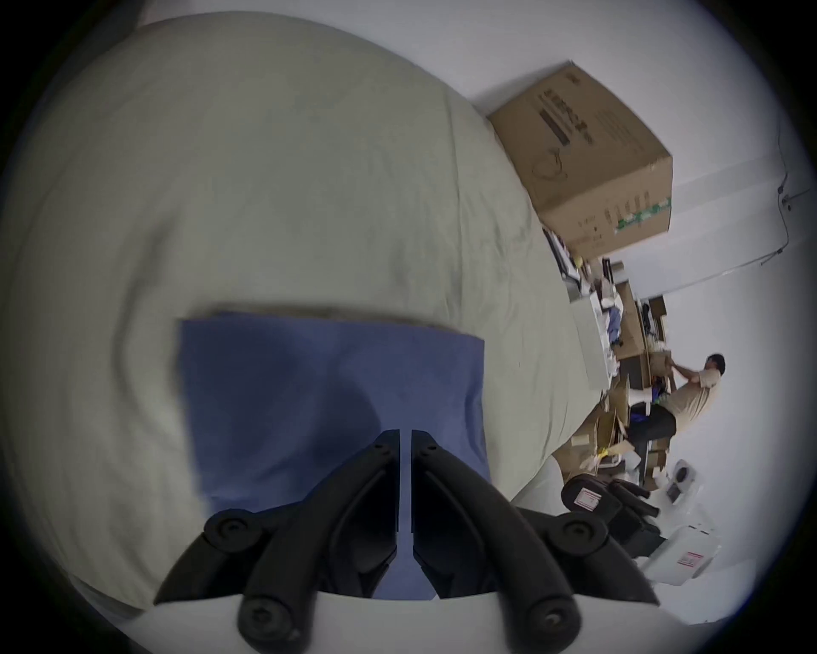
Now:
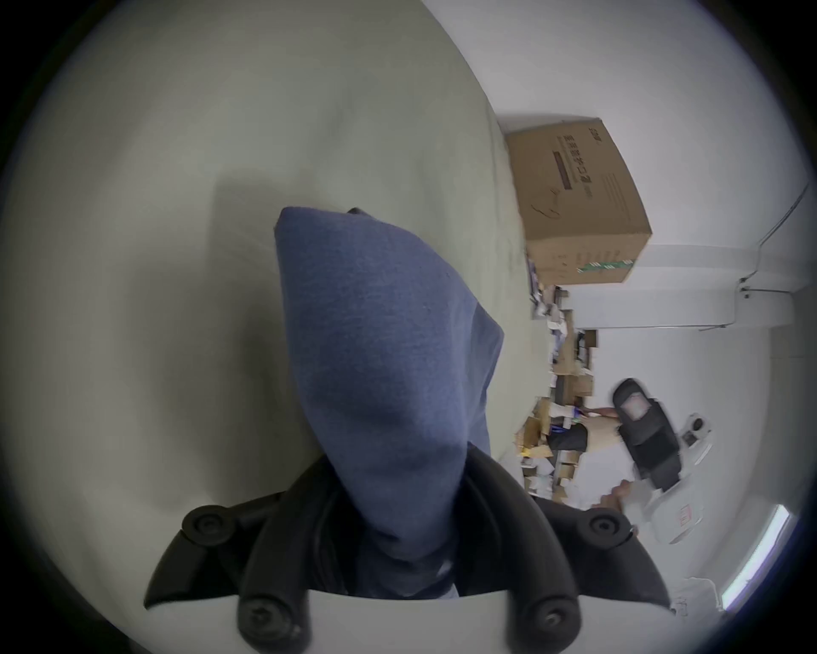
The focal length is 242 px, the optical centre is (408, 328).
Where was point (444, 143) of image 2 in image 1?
[318, 140]
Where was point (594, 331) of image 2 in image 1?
[660, 297]
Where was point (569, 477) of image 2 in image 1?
[661, 465]
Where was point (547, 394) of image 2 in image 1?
[610, 384]
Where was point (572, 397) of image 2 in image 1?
[650, 378]
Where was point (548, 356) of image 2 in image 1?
[602, 340]
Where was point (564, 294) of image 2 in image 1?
[617, 266]
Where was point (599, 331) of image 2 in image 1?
[665, 296]
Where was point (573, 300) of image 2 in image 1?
[626, 269]
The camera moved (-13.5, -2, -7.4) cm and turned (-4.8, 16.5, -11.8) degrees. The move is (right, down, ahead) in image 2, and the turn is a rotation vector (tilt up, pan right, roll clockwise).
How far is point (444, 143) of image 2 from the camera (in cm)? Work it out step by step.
Match in image 1: (318, 140)
Lens distortion: too large to triangulate
Estimated depth ≈ 21.4 cm
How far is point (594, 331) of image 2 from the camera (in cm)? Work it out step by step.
Match in image 1: (660, 297)
Lens distortion: too large to triangulate
Estimated depth ≈ 248.3 cm
